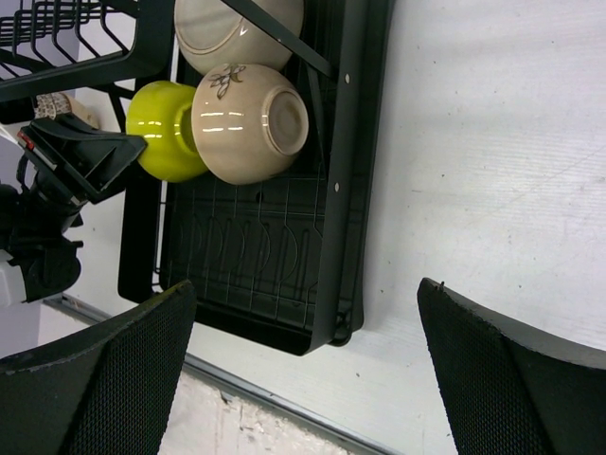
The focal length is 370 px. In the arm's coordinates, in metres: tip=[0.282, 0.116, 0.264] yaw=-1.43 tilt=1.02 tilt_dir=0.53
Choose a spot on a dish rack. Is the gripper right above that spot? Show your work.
Dish rack: pixel (270, 251)
Spot straight below the gripper: (446, 258)
Offset right in the picture ≈ -0.192 m
Offset up in the picture ≈ 0.005 m
Picture right, in the arm's axes = (cos(yaw), sin(yaw)) = (cos(-1.43), sin(-1.43)) = (0.140, -0.990)
Picture up, in the arm's axes = (-sin(yaw), cos(yaw)) = (0.990, 0.140)
Move = offset right × picture right + offset up × picture up = -0.192 × (0.140, -0.990) + 0.005 × (0.990, 0.140) = (-0.022, 0.191) m
Target = tip + move = (0.282, 0.116) + (-0.022, 0.191) = (0.260, 0.307) m
Length of the move = √((-0.022)² + 0.191²) = 0.192 m
Lined up (within 0.02 m)? 0.192 ≥ 0.02, so no
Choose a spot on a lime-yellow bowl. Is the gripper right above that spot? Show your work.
Lime-yellow bowl: pixel (158, 116)
Spot straight below the gripper: (446, 258)
Offset right in the picture ≈ -0.239 m
Offset up in the picture ≈ 0.141 m
Picture right, in the arm's axes = (cos(yaw), sin(yaw)) = (cos(-1.43), sin(-1.43)) = (0.140, -0.990)
Picture up, in the arm's axes = (-sin(yaw), cos(yaw)) = (0.990, 0.140)
Move = offset right × picture right + offset up × picture up = -0.239 × (0.140, -0.990) + 0.141 × (0.990, 0.140) = (0.106, 0.256) m
Target = tip + move = (0.282, 0.116) + (0.106, 0.256) = (0.388, 0.372) m
Length of the move = √(0.106² + 0.256²) = 0.277 m
Lined up (within 0.02 m)? 0.277 ≥ 0.02, so no
